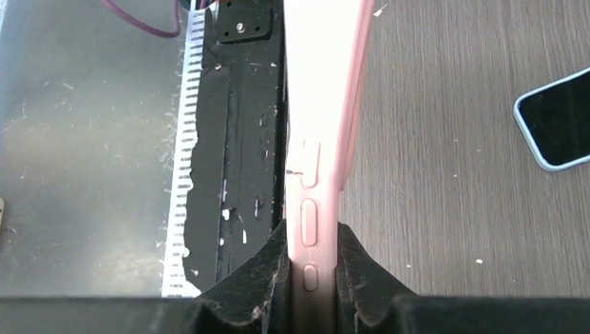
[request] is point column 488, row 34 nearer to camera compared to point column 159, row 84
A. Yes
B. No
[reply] A.
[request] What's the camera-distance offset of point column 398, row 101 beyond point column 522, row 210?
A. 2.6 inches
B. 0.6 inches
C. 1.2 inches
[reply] A.
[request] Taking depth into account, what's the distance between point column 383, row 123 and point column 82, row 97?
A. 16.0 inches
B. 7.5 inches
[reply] A.
